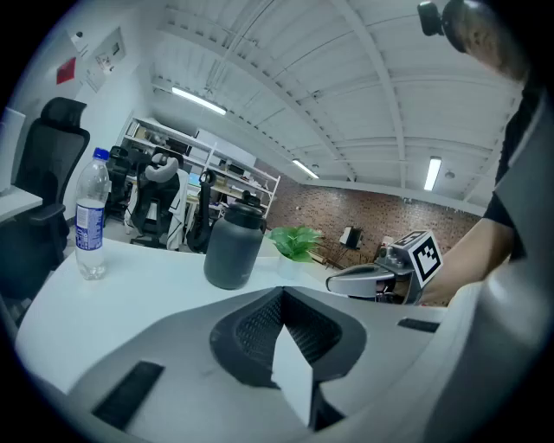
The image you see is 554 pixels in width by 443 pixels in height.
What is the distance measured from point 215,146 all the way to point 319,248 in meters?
4.00

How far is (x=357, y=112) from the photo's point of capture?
158.9 centimetres

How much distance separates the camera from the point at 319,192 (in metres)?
4.55

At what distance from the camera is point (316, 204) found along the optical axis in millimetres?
4517

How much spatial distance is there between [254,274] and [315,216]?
4.22 metres

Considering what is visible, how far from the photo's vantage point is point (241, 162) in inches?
126.35

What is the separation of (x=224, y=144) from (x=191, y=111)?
1509mm

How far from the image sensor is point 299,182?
5.13 meters

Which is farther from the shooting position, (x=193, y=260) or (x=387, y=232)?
(x=387, y=232)

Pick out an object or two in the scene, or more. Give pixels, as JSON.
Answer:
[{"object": "water bottle", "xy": [88, 220]}]

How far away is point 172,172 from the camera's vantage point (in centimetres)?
90.1

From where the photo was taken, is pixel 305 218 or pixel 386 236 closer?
pixel 386 236

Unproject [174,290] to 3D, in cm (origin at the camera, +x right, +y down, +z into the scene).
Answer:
(-22.7, 15.6, 21.8)

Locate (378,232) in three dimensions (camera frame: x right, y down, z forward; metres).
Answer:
(2.653, 0.354, 2.966)

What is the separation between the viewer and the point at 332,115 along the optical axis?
1889mm

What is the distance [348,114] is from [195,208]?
2.99 m

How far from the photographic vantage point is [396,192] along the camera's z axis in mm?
2797

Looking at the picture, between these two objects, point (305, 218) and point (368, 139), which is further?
point (305, 218)
